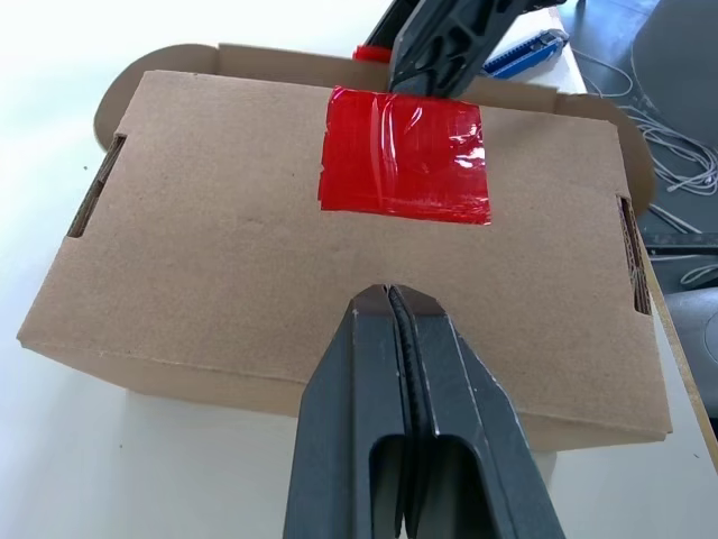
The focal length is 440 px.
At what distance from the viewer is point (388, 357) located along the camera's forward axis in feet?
0.215

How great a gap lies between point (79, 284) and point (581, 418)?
0.118 metres

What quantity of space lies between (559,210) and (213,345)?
97 mm

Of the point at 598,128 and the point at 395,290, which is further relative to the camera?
the point at 598,128

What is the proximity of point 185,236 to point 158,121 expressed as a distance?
1.72 inches

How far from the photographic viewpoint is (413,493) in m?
0.063

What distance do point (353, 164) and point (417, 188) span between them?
0.019 m

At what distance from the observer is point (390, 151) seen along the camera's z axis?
127mm

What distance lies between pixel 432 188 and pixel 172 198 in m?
0.070

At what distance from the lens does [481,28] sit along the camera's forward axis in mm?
130

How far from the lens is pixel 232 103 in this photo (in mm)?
135

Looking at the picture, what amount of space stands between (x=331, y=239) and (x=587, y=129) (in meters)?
0.094

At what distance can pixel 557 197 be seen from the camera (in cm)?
12.4

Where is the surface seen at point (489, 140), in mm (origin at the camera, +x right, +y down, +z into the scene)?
(40, -39, 133)

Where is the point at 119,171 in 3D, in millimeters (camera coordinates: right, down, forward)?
(-66, -28, 121)

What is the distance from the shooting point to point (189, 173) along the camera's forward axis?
12.1 cm

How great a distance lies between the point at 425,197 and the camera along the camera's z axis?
12.0 cm

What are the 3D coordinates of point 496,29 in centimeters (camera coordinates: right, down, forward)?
(4.2, -7.2, 13.1)

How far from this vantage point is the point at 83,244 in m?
0.108

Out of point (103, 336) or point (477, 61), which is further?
point (477, 61)
